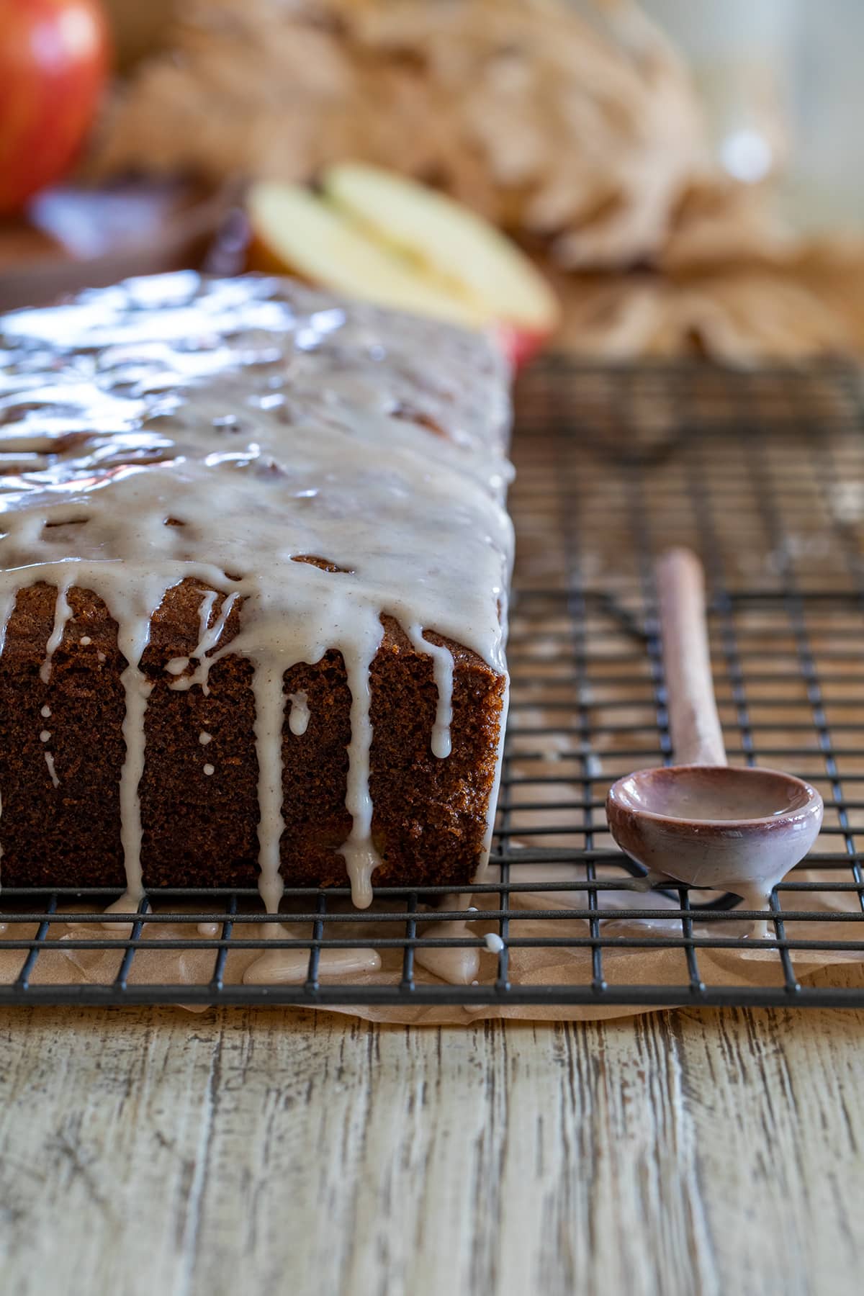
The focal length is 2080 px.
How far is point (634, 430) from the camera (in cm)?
57.6
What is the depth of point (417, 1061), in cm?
35.3
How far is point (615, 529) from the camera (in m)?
0.528
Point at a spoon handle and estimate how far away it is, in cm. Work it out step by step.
Pixel: (688, 660)
Endpoints: (675, 551), (698, 764)
Size in the image = √((698 − 675)² + (764 − 551)²) = 214 px
True size ≈ 4.4 cm
Depth = focal length × true size ÷ size in the image = 2080 × 4.4 ÷ 214 = 42.8 cm
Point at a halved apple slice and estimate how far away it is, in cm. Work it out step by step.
Pixel: (343, 255)
Endpoints: (248, 207), (483, 323)
Size in the image = √((483 − 248)² + (323 − 207)²) = 262 px
True size ≈ 7.4 cm
Depth = focal length × true size ÷ size in the image = 2080 × 7.4 ÷ 262 = 58.7 cm
